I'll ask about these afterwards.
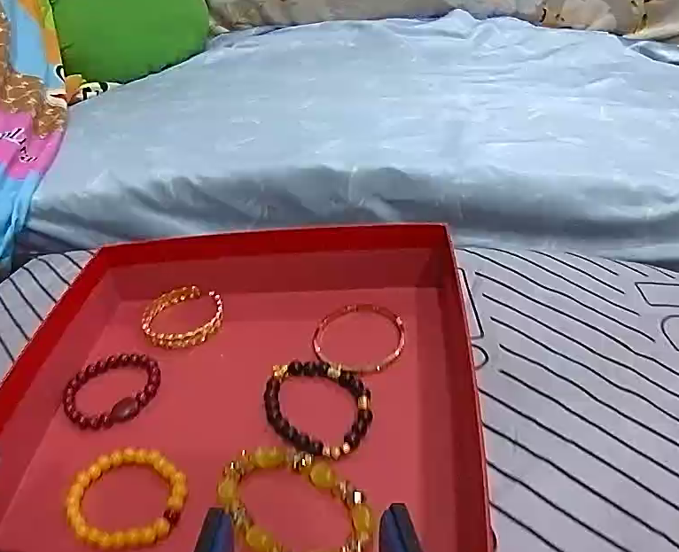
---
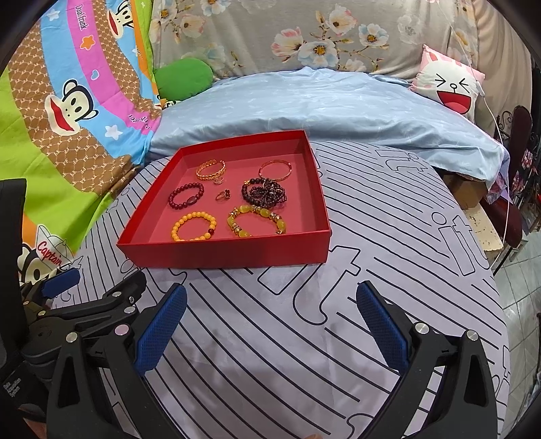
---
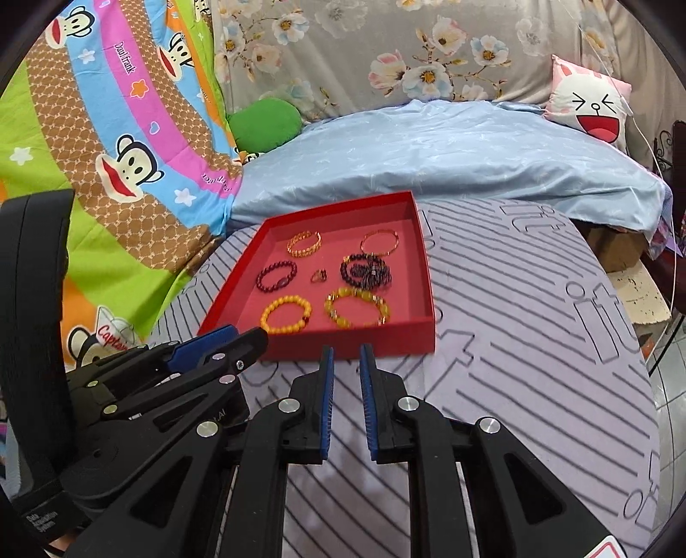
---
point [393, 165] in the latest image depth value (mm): 499
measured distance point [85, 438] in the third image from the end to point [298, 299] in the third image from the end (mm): 165
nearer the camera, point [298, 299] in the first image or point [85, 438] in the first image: point [85, 438] in the first image
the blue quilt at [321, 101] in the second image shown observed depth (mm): 520
